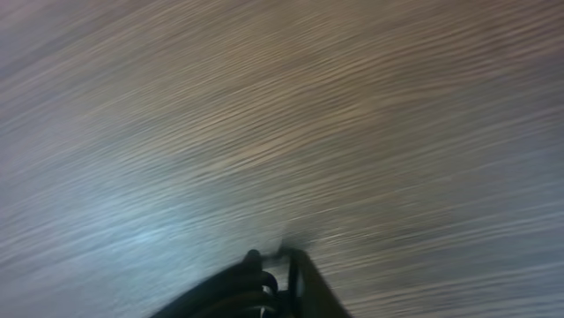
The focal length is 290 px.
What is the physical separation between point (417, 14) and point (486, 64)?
0.160 feet

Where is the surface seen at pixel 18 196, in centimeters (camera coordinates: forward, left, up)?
(21.0, 19.4, -2.8)

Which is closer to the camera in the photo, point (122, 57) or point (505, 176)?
point (505, 176)

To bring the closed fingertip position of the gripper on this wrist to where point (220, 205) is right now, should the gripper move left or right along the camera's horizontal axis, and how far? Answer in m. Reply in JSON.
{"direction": "left", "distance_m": 0.035}

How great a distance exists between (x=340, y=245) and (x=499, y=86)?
12.0 cm

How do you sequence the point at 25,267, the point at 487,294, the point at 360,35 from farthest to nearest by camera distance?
the point at 25,267 → the point at 360,35 → the point at 487,294

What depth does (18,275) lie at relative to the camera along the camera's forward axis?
196mm

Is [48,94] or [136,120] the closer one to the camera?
[136,120]

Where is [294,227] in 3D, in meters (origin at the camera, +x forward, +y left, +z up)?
(0.160, -0.009, -0.038)

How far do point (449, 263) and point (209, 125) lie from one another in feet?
0.510

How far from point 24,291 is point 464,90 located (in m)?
0.304

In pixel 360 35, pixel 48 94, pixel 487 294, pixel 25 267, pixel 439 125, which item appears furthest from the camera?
pixel 48 94

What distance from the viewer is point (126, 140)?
7.83 inches

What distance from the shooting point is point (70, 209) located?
0.648 ft

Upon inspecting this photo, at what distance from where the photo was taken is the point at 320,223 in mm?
157

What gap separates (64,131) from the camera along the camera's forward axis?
213mm

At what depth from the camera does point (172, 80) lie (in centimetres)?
20.0

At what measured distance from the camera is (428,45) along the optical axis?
0.164 m

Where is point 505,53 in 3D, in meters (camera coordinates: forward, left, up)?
(0.154, -0.123, 0.057)

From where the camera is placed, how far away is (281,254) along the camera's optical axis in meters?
0.158

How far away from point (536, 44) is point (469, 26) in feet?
0.111

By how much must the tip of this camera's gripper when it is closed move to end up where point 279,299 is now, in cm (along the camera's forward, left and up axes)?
(6.0, -0.1, -4.1)

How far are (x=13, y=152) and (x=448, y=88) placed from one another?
12.19 inches

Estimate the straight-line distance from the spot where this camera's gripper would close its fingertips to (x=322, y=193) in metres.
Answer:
0.072

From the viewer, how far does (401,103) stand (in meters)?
0.161

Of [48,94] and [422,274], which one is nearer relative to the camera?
[422,274]

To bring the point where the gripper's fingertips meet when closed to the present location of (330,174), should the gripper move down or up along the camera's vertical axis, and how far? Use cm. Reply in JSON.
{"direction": "up", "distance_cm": 2.6}
